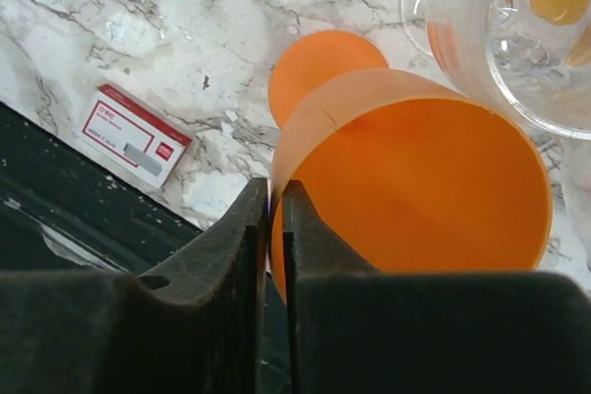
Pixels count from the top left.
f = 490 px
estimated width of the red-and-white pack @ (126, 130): 1.6 inches
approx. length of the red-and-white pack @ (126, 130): 2.6 inches
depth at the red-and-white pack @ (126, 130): 12.3 inches
